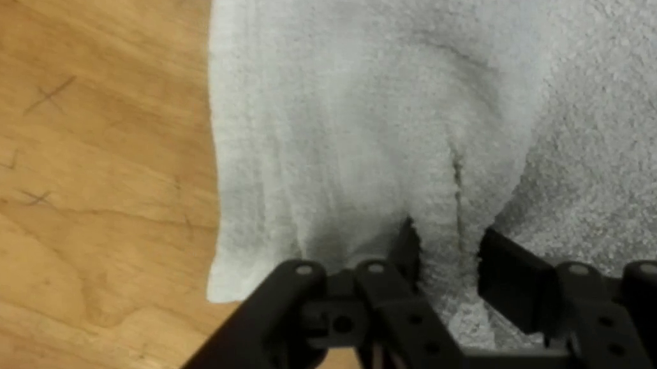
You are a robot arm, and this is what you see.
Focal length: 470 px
In this photo, of the surface at <455, 44> and the surface at <83, 159>, the more distant one is the surface at <83, 159>.
The distance from the camera to the surface at <167, 260> comes out to nineteen centimetres.
The surface at <562, 28> lies at roughly fourteen centimetres from the camera.
